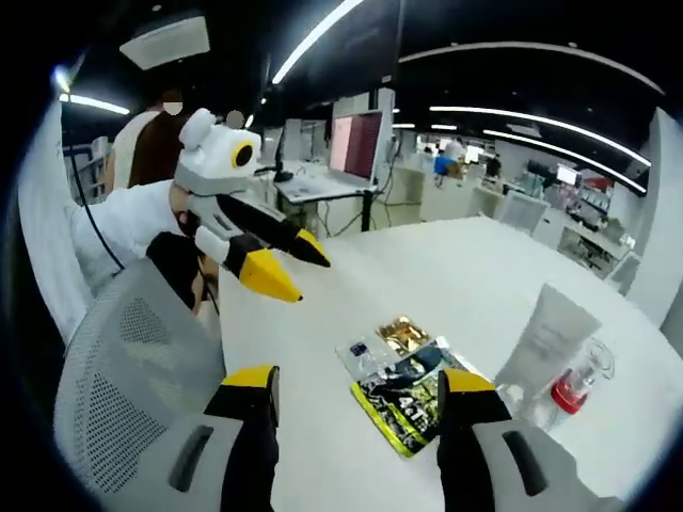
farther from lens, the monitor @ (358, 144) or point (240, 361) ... the monitor @ (358, 144)
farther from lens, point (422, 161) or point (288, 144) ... point (288, 144)
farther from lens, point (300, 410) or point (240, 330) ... point (240, 330)
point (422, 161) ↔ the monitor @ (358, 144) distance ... 9 feet
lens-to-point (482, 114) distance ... 12 feet
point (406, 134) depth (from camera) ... 15 feet
